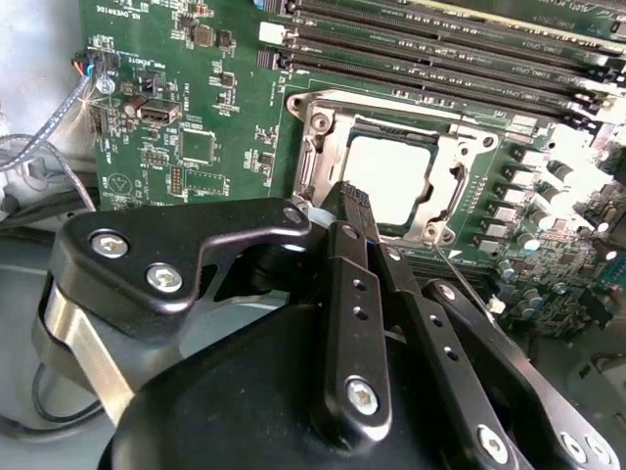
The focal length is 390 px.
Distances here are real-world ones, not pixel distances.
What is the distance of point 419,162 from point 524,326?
0.15 metres

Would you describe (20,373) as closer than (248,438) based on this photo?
No

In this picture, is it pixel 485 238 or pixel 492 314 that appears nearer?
pixel 485 238

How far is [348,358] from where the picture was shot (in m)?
0.07

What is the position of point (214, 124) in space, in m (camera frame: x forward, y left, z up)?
(0.185, 0.047, 0.052)

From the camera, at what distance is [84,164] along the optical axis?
21.7 cm

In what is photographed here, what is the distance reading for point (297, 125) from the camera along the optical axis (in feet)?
0.61

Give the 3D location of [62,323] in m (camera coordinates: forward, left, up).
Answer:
(0.073, 0.048, -0.017)

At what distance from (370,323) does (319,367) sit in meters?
0.02

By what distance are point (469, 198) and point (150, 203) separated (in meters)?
0.17

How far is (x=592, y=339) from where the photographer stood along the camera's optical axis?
0.24 meters

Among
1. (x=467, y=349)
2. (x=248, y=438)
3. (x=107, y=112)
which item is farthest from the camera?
(x=107, y=112)

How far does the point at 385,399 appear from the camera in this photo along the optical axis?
65mm

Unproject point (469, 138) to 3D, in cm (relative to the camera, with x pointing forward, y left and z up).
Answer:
(18.2, -7.5, 4.5)

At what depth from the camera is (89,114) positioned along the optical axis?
178 mm

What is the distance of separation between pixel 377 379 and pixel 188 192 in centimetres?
16.4

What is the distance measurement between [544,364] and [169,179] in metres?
0.25

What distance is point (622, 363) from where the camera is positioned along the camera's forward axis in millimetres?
203

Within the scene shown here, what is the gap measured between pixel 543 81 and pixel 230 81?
0.14 meters

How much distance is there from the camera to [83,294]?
6.9 cm

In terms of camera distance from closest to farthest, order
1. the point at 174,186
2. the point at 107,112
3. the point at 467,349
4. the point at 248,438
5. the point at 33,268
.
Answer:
the point at 248,438 < the point at 467,349 < the point at 107,112 < the point at 174,186 < the point at 33,268

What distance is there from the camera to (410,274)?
0.391 feet

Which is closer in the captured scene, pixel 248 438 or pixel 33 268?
pixel 248 438
